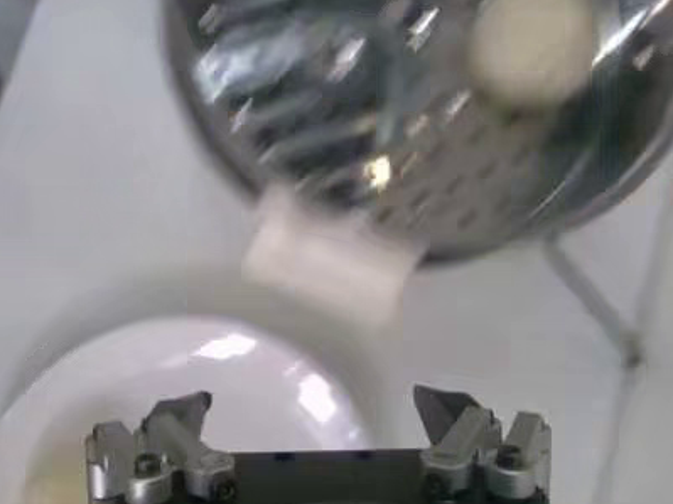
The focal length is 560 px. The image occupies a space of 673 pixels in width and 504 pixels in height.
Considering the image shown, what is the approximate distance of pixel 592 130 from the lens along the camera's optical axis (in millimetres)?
348

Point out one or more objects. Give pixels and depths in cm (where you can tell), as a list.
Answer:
- steamer [430, 81]: 34.9 cm
- plate [179, 385]

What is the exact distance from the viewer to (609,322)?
0.53 m

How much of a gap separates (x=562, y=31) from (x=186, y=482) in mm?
314

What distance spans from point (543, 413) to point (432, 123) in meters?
0.30

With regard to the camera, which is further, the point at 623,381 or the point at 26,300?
the point at 623,381

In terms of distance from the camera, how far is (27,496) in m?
0.40

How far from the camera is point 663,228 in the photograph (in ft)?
1.81

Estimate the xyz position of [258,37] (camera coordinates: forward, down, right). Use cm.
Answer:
(33.5, -12.7, -4.7)

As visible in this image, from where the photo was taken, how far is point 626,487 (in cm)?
50.5

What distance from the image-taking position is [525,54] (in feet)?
1.12

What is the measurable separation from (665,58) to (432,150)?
139mm

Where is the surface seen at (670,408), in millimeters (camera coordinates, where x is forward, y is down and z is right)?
(486, 135, 286)

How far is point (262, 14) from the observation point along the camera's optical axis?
33.7 centimetres

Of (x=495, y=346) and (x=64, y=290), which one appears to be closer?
(x=64, y=290)

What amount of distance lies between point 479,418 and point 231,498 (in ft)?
0.30

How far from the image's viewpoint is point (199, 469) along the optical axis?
14.7 cm

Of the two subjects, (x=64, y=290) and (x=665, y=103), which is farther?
(x=64, y=290)
